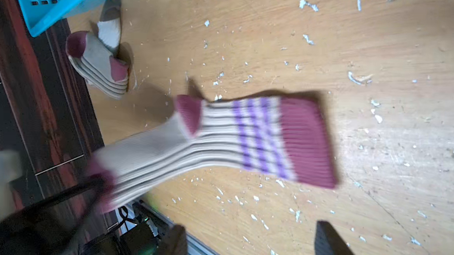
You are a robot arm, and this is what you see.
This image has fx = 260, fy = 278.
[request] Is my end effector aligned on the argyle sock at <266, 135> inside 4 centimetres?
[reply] No.
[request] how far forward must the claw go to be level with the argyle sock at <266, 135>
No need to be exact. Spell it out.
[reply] Fourteen centimetres.
